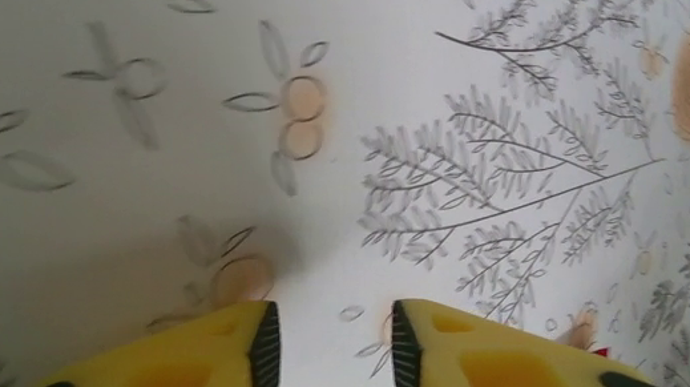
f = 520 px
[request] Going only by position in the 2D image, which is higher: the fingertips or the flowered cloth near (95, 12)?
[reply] The flowered cloth near (95, 12) is higher in the 2D image.
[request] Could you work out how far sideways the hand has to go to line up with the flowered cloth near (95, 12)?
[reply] 3.7 centimeters to the left or so.
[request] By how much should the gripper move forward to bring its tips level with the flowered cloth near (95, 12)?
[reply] Estimated 0.9 centimeters.
